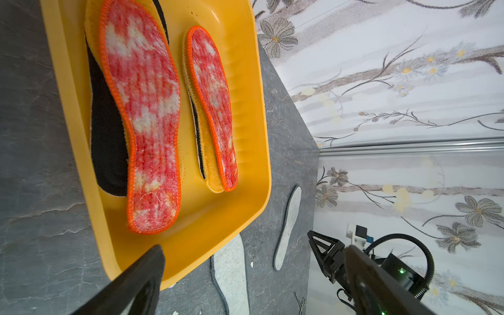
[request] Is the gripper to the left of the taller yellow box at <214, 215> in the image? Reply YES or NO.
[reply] NO
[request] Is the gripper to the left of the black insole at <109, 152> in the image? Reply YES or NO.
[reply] NO
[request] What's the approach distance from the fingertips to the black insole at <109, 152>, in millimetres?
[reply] About 99 millimetres, forward only.
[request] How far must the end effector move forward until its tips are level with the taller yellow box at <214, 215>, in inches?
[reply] 5.6 inches ahead.
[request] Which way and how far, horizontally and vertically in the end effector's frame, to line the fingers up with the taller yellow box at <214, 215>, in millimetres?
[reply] Move 65 millimetres left and 113 millimetres down.
